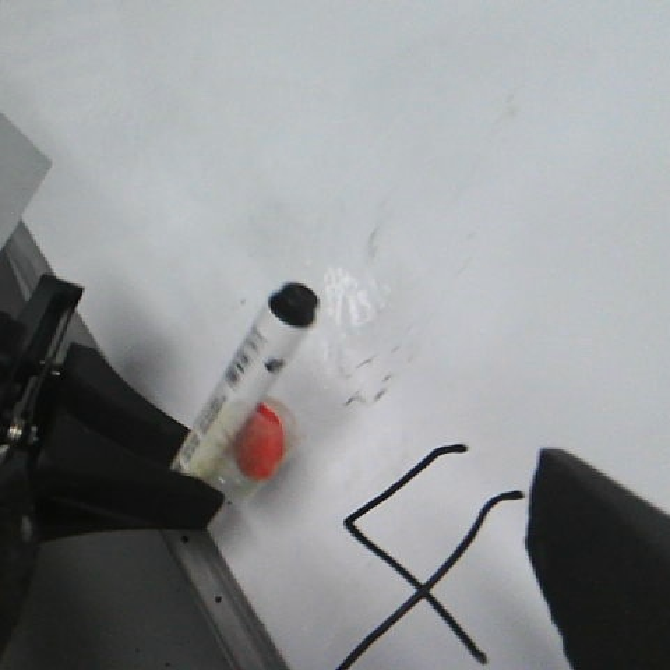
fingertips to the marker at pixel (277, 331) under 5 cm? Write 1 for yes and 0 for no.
0
